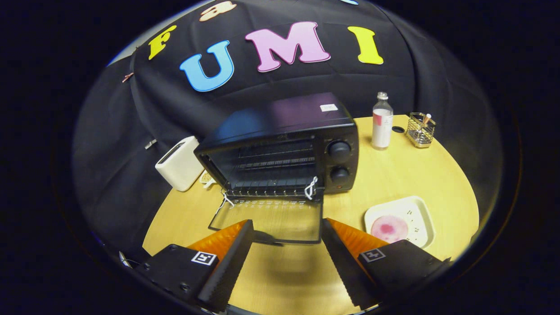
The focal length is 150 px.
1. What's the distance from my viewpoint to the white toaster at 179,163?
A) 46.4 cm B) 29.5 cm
A
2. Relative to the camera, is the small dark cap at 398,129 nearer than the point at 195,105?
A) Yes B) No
A
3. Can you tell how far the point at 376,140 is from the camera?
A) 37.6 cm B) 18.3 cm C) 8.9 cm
A
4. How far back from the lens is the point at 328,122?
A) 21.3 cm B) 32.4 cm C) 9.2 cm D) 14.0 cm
A
